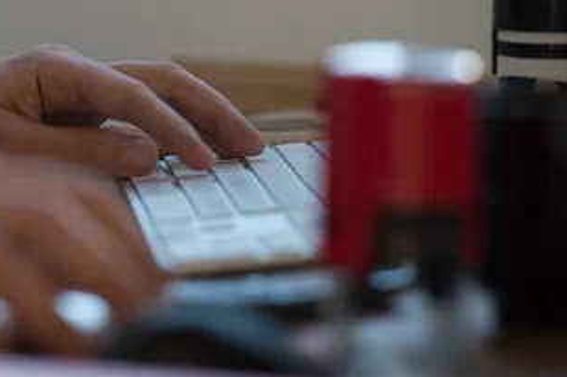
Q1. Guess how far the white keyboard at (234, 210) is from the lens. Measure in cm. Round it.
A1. Around 160 cm.

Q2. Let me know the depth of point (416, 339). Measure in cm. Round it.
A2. 133 cm, roughly.

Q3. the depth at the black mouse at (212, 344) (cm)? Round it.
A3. The depth is 123 cm.

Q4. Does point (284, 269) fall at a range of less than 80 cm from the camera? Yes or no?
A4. No.

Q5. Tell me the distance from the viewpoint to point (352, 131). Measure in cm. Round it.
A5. 127 cm.

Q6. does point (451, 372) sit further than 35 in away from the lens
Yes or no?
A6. Yes.

